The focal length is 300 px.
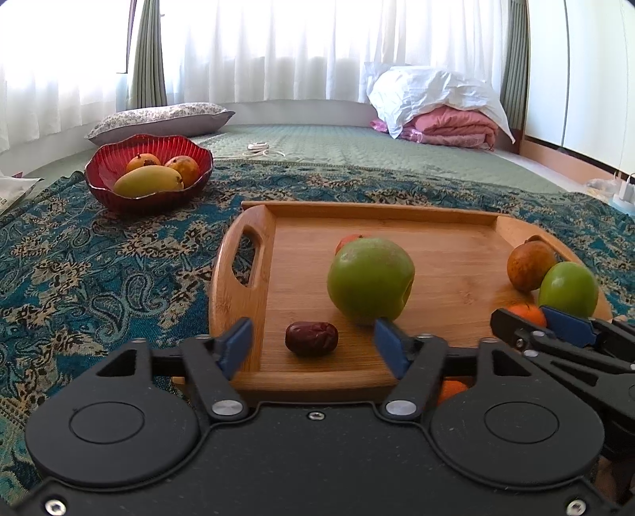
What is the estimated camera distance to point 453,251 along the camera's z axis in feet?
0.99

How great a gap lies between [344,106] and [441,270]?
1524 mm

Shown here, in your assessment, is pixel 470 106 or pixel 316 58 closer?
pixel 470 106

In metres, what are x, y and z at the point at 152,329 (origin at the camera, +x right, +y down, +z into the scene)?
(-0.117, 0.057, 0.183)

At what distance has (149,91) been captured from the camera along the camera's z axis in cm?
127.3

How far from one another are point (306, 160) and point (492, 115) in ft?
3.80

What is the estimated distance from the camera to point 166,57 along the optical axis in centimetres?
130.1

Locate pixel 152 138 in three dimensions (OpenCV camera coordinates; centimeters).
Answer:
(-31.3, -21.3, 47.7)

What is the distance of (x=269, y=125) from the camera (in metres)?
1.52

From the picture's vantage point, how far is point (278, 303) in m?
0.22

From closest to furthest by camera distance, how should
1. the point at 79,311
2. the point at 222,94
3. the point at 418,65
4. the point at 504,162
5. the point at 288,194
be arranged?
the point at 79,311 < the point at 288,194 < the point at 504,162 < the point at 418,65 < the point at 222,94

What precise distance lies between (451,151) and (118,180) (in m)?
1.19

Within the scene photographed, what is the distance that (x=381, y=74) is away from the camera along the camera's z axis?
4.562 feet

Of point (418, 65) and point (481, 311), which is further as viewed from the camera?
point (418, 65)

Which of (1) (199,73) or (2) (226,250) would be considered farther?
(1) (199,73)

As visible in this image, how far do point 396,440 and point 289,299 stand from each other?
0.575ft

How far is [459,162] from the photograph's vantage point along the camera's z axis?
891 mm

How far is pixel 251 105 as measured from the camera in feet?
4.99

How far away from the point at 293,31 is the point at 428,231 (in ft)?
5.07

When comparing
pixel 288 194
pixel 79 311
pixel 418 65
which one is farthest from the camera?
pixel 418 65

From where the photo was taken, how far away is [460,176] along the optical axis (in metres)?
0.71

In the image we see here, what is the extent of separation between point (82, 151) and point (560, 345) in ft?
5.18

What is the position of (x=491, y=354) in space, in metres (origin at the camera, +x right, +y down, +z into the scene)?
(0.057, 0.034, 0.080)
